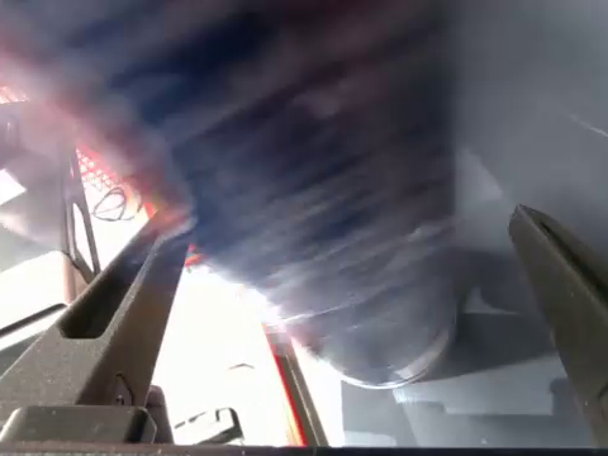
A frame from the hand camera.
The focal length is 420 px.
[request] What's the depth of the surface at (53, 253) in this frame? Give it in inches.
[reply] approximately 14.0 inches
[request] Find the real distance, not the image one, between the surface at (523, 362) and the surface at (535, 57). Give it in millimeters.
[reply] approximately 178 millimeters
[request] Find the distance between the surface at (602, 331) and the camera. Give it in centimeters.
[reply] approximately 7.9 centimeters
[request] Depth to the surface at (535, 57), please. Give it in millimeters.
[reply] approximately 239 millimeters
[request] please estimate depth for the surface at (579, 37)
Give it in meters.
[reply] approximately 0.237 meters
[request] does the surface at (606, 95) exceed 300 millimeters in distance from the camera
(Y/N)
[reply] N
